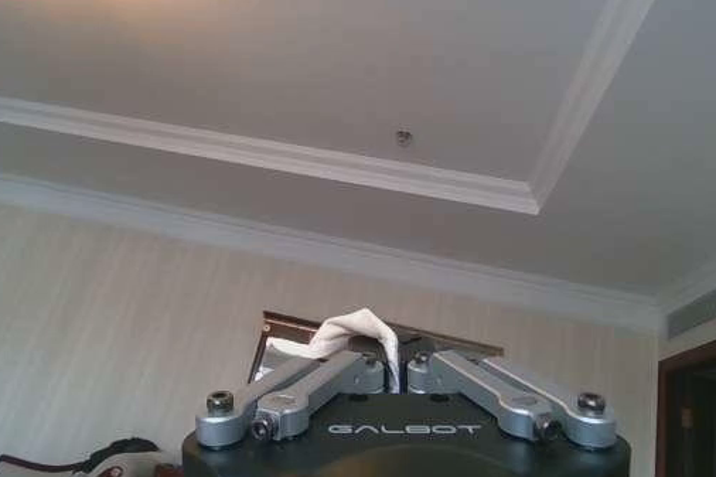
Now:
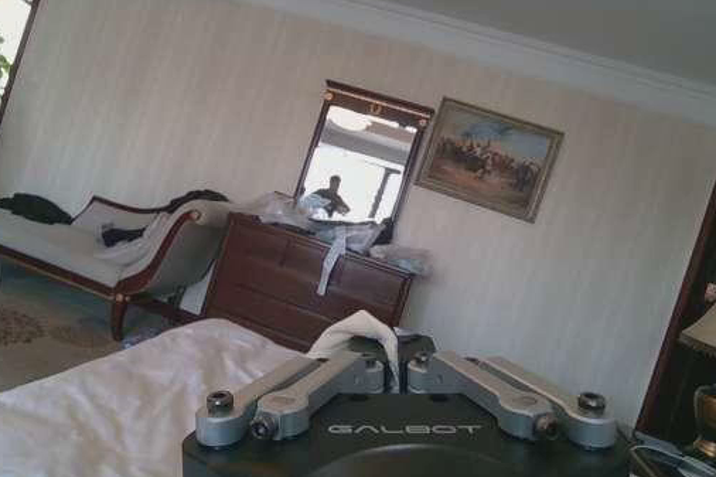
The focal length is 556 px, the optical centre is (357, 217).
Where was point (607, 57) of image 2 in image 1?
[531, 273]
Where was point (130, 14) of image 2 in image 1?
[67, 256]
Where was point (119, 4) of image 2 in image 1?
[57, 248]
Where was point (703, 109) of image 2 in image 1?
[629, 316]
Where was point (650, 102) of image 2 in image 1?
[578, 313]
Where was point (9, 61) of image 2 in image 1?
out of view
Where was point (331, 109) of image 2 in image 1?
[269, 341]
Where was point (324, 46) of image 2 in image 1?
[261, 278]
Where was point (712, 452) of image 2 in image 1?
out of view
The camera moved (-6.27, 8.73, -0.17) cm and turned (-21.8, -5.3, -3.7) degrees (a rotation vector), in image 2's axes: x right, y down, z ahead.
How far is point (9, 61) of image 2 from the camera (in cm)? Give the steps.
Match in image 1: out of view, so can't triangulate
Depth: about 433.2 cm
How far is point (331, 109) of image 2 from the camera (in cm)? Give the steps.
Match in image 1: (269, 341)
Lens distortion: small
Corrected for the turn = (269, 341) rotated by (21.8, 5.3, 3.7) degrees = (321, 122)
Shift in y = 122 - 109 = 13 px
Pixels from centre = 122 - 217 = -95 px
Depth = (focal length * move down - pixels from centre * move ahead) / shift = (556 * 8.73 - (-95) * (-0.17)) / 13 = (4853.88 - 16.15) / 13 = 4837.73 / 13 = 372.1 cm
